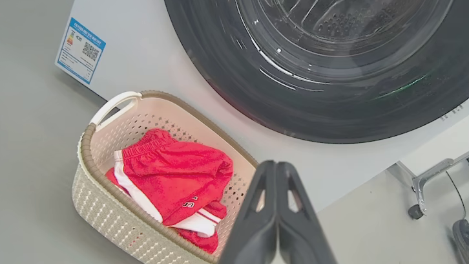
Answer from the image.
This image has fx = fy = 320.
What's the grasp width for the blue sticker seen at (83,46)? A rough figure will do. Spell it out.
Seven centimetres.
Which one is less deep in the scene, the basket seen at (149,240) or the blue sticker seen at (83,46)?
The basket.
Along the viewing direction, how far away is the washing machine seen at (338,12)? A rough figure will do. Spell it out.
Forty-four centimetres.
